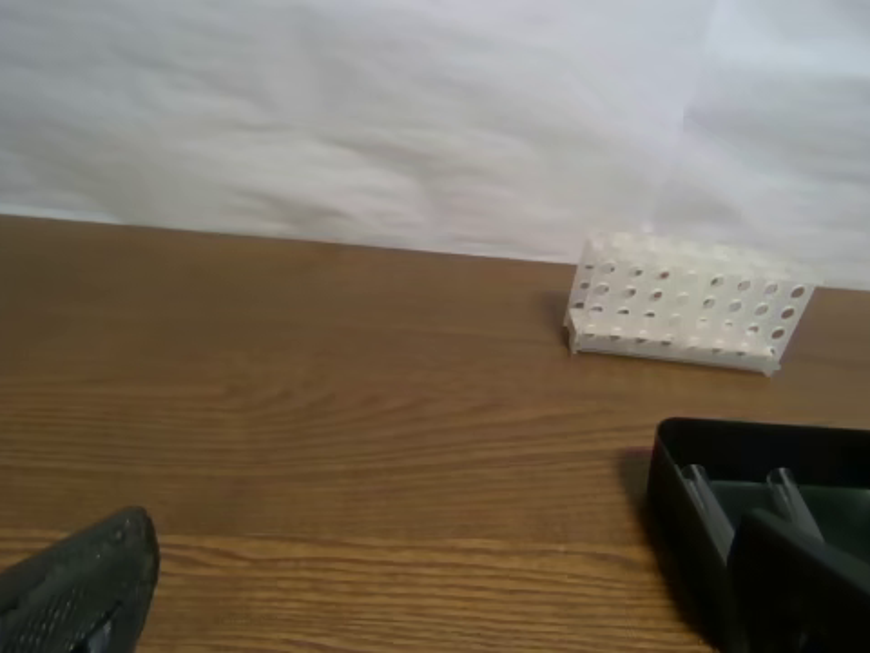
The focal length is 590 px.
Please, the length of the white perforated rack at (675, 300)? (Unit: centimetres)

18.9

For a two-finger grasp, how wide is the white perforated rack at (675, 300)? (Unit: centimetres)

10.1

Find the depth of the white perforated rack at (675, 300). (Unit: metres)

0.474

